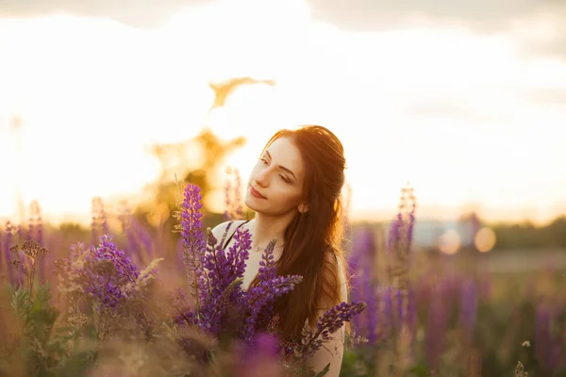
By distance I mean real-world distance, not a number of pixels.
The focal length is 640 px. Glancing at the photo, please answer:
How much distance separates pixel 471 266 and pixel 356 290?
4.82 ft

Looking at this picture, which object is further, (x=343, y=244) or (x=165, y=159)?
(x=165, y=159)

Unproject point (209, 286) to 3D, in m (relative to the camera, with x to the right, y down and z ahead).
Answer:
(-0.16, 0.21, 1.38)

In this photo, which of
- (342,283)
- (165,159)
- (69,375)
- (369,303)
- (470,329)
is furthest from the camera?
(165,159)

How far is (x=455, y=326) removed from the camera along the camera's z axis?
5.37m

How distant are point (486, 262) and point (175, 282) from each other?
4.14 meters

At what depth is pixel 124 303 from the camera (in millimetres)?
1289

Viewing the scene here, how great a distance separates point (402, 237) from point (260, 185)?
123 cm

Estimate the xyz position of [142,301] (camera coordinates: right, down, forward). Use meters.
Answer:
(-0.28, 0.22, 1.27)

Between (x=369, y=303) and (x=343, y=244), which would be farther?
(x=369, y=303)

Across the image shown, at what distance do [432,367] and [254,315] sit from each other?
2.83m

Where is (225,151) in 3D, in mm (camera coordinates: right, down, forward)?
(-516, -337, 5797)

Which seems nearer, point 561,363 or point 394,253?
point 394,253

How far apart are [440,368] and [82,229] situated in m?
3.28

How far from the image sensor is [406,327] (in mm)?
3449

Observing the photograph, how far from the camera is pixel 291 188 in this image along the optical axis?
226 centimetres

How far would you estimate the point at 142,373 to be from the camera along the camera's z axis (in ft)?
3.47

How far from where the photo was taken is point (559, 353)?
4781 millimetres

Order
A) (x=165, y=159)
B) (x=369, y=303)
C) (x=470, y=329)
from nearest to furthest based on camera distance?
(x=369, y=303) < (x=470, y=329) < (x=165, y=159)

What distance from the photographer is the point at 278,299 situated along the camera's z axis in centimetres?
193

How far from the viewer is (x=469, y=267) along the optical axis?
484 cm

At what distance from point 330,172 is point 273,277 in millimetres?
1048

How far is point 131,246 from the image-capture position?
3.24 metres
